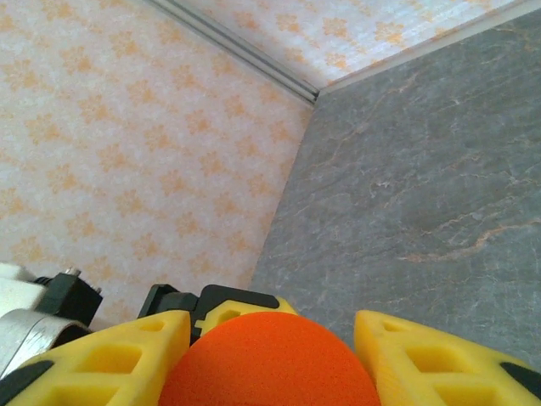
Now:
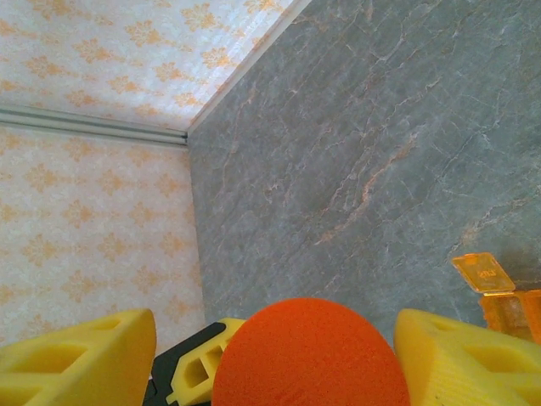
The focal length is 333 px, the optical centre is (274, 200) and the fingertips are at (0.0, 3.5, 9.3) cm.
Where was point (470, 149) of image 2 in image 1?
out of view
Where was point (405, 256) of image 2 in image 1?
[493, 322]
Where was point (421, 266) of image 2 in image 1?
[507, 341]
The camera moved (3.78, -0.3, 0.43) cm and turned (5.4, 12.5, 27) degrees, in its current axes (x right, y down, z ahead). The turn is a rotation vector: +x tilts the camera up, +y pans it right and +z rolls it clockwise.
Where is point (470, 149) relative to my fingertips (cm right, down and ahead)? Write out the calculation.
In image 1: out of view, so can't triangulate
Estimated depth ≈ 27.9 cm
Right of the camera ≈ 16.6 cm
Down from the camera ≈ -4.3 cm
Offset = (right, down, depth) - fingertips = (16.6, -4.3, 27.9) - (0.0, 3.5, 9.3) = (16.6, -7.8, 18.6) cm
Is that point where the fingertips would close? no
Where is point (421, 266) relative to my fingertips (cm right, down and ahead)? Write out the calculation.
In image 1: (507, 341)
Lens distortion: small
Without the rotation = (507, 341) rotated by (-5.4, -12.5, -27) degrees = (458, 262)
Parallax in x = 458 - 421 = 37 px
Pixels from centre = 458 - 274 = 184 px
Depth = (focal length · move right - pixels from centre · move ahead) / parallax = (333 · 3.78 - 184 · 0.43) / 37 = (1258.74 - 79.12) / 37 = 1179.62 / 37 = 31.9 cm
Right of the camera = (x - centre x) · depth / focal length = (421 - 274) · 31.9 / 333 = 14.1 cm
Down from the camera = (y - centre y) · depth / focal length = (266 - 200) · 31.9 / 333 = 6.3 cm
Offset = (right, down, depth) - fingertips = (14.1, 6.3, 31.9) - (0.0, 3.5, 9.3) = (14.1, 2.8, 22.6) cm
Is that point where the fingertips would close? no
